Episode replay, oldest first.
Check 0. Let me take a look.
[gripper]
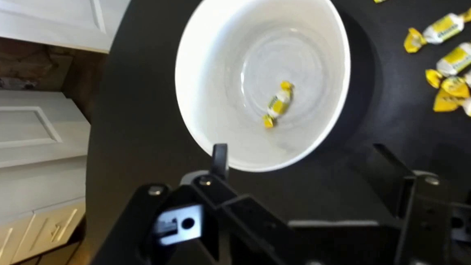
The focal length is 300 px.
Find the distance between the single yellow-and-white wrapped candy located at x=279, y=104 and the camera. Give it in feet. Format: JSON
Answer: {"answer_ft": 1.0}
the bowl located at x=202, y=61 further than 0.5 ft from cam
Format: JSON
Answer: {"answer": true}
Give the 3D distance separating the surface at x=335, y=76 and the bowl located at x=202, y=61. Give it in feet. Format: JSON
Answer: {"answer_ft": 0.4}
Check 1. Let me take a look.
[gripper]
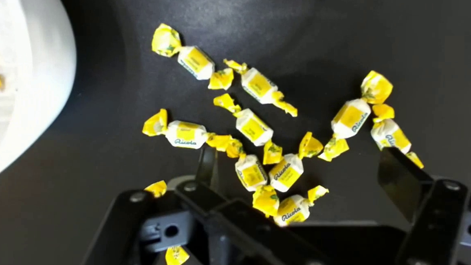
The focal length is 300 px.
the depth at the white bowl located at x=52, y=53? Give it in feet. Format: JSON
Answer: {"answer_ft": 0.5}
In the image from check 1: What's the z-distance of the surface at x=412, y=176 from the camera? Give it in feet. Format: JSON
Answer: {"answer_ft": 0.4}
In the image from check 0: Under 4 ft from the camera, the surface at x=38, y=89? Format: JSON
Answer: {"answer": false}
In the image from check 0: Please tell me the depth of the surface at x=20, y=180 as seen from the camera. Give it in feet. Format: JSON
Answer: {"answer_ft": 4.7}
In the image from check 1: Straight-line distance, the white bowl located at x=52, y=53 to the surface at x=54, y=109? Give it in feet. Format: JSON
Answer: {"answer_ft": 0.1}
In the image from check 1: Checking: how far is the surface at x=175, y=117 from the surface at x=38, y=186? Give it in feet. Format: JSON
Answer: {"answer_ft": 0.4}
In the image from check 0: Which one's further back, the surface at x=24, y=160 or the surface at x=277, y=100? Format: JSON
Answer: {"answer": "surface at x=24, y=160"}
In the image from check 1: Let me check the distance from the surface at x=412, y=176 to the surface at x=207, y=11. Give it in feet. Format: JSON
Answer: {"answer_ft": 0.5}
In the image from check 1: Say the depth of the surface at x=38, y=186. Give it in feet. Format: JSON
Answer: {"answer_ft": 0.8}
